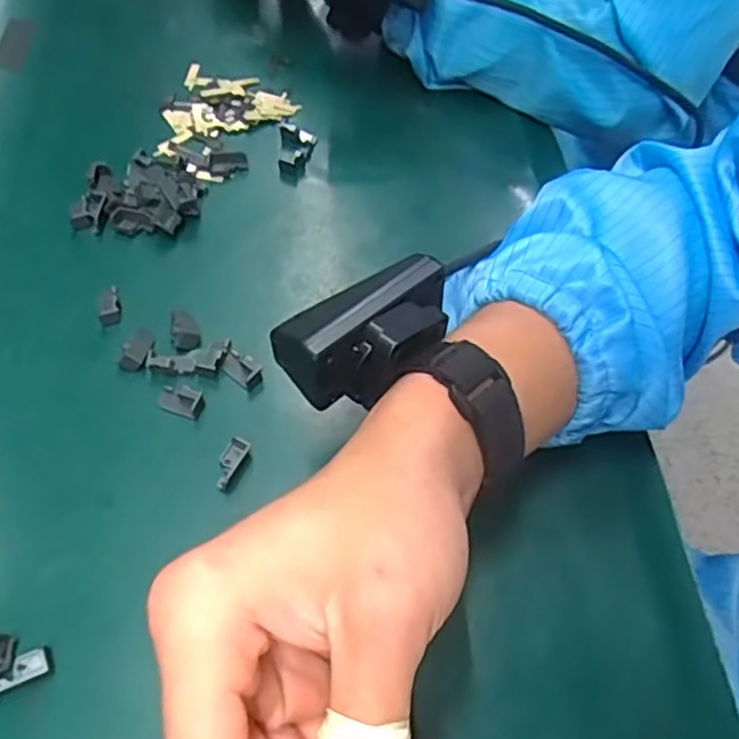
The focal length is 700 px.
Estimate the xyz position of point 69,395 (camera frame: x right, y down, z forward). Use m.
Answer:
(-0.142, 0.012, 0.330)

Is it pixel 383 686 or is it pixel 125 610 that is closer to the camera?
pixel 383 686

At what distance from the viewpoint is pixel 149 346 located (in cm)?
33.8

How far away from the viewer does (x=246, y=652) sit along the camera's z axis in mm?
176

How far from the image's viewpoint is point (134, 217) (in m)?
0.378

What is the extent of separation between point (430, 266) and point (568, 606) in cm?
14.6

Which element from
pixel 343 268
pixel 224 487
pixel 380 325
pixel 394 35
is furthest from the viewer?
pixel 394 35

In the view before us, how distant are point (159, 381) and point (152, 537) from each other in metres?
0.075

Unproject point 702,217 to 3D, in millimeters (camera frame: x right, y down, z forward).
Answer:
(143, -65, 300)

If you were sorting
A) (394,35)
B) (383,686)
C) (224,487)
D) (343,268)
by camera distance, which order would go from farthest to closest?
(394,35) > (343,268) > (224,487) > (383,686)

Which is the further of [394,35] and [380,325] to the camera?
[394,35]

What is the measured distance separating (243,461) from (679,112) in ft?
1.055

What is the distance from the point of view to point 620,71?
392 millimetres

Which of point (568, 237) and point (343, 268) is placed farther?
point (343, 268)

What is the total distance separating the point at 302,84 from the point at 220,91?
5.2 cm

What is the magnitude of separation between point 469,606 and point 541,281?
132 mm

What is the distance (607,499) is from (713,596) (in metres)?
0.208

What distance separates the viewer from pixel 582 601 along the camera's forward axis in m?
0.279

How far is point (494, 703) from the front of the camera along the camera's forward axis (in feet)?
0.872

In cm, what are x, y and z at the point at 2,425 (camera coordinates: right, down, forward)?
(-16.7, 2.5, 31.8)

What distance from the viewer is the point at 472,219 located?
394 millimetres

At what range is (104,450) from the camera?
0.315 m

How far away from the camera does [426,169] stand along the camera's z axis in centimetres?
41.1
